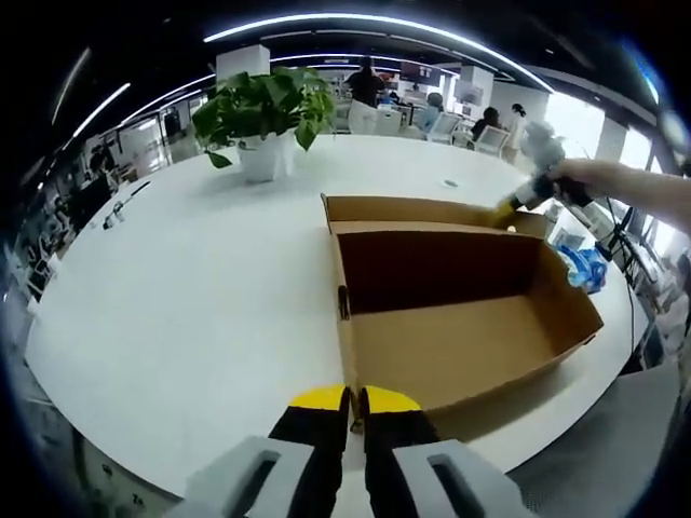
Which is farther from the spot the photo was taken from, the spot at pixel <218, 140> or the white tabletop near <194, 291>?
The spot at pixel <218, 140>
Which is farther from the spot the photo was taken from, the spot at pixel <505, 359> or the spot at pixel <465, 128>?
The spot at pixel <465, 128>
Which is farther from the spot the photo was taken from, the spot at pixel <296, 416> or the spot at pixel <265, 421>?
The spot at pixel <265, 421>
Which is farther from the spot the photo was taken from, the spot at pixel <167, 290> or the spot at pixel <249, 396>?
The spot at pixel <167, 290>
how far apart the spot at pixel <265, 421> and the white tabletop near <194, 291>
203 millimetres
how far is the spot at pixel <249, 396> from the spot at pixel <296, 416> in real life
142 millimetres
